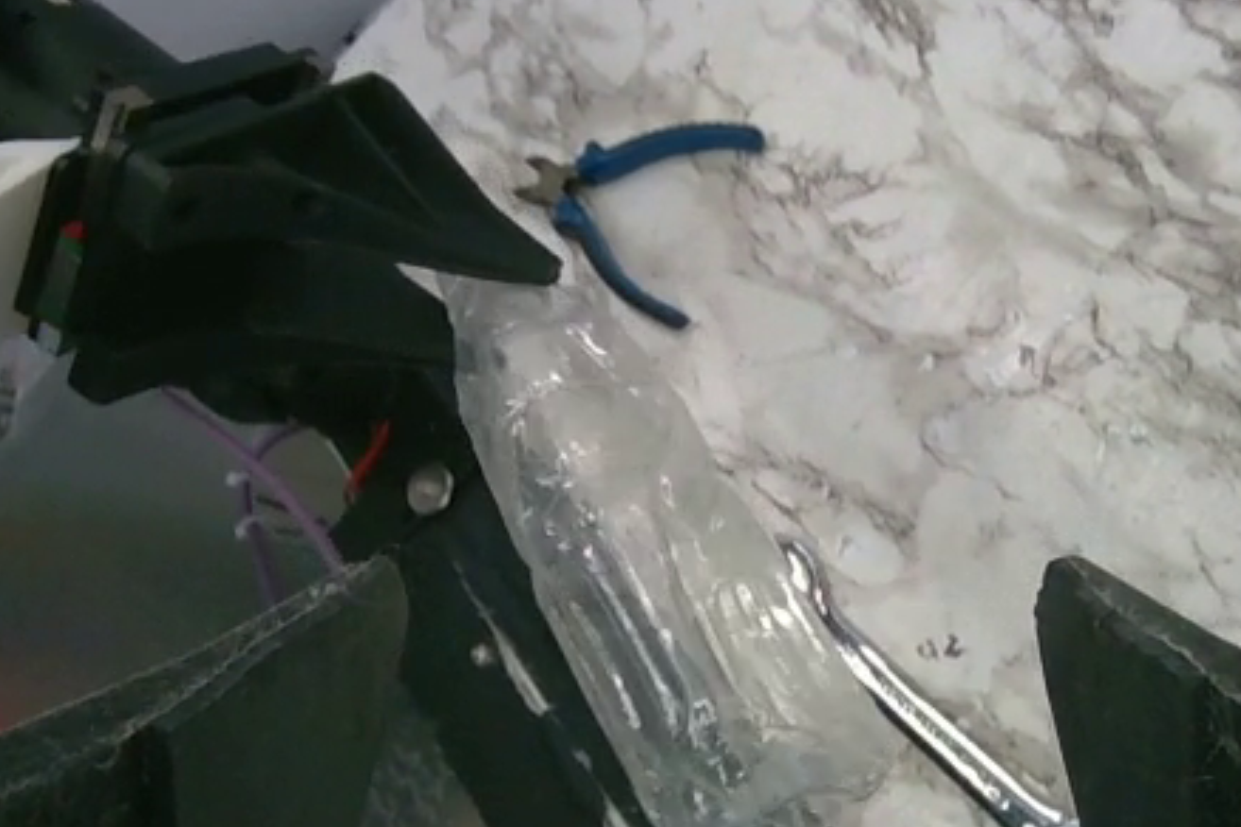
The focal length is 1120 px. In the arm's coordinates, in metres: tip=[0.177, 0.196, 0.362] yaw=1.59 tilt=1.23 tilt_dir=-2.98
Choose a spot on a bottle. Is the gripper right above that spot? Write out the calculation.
Bottle: at (735, 715)
Where the gripper would land: (1092, 732)
Offset right in the image: about -0.045 m
Offset up in the image: about -0.008 m
Image right, in the arm's axes = (cos(yaw), sin(yaw)) = (cos(1.59), sin(1.59)) = (-0.019, 1.000)
Image up, in the arm's axes = (-sin(yaw), cos(yaw)) = (-1.000, -0.019)
Move = offset right * image right + offset up * image up = -0.045 * (-0.019, 1.000) + (-0.008) * (-1.000, -0.019) = (0.009, -0.045) m
Goal = tip + move = (0.177, 0.196) + (0.009, -0.045) = (0.186, 0.151) m
Distance to move = sqrt(0.009^2 + (-0.045)^2) = 0.046 m
Lined up (within 0.02 m)? 0.046 >= 0.02, so no
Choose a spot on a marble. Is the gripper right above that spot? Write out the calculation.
Marble: at (1188, 239)
Where the gripper would land: (1092, 732)
Offset right in the image: about 0.065 m
Offset up in the image: about 0.208 m
Image right, in the arm's axes = (cos(yaw), sin(yaw)) = (cos(1.59), sin(1.59)) = (-0.019, 1.000)
Image up, in the arm's axes = (-sin(yaw), cos(yaw)) = (-1.000, -0.019)
Move = offset right * image right + offset up * image up = 0.065 * (-0.019, 1.000) + 0.208 * (-1.000, -0.019) = (-0.209, 0.061) m
Goal = tip + move = (0.177, 0.196) + (-0.209, 0.061) = (-0.032, 0.257) m
Distance to move = sqrt((-0.209)^2 + 0.061^2) = 0.218 m
Lined up (within 0.02 m)? 0.218 >= 0.02, so no
